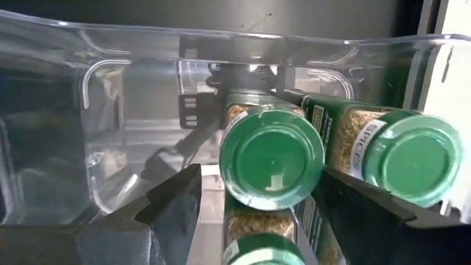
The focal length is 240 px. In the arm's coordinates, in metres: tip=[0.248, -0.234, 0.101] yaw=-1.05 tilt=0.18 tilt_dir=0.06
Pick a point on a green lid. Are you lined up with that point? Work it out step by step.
Green lid: at (272, 148)
Going straight down, the gripper lands at: (261, 174)
Gap right in the picture ≈ 0.001 m
Gap up in the picture ≈ 0.016 m
Picture right, in the arm's axes = (cos(yaw), sin(yaw)) = (cos(-1.05), sin(-1.05)) = (0.498, -0.867)
Picture up, in the arm's axes = (-sin(yaw), cos(yaw)) = (0.867, 0.498)
Move = gap right × picture right + gap up × picture up = 0.001 × (0.498, -0.867) + 0.016 × (0.867, 0.498) = (0.014, 0.007) m
Target = tip + move = (0.248, -0.234) + (0.014, 0.007) = (0.262, -0.227) m
Length of the move = √(0.014² + 0.007²) = 0.016 m
Lined up (within 0.02 m)? 0.016 < 0.02, so yes
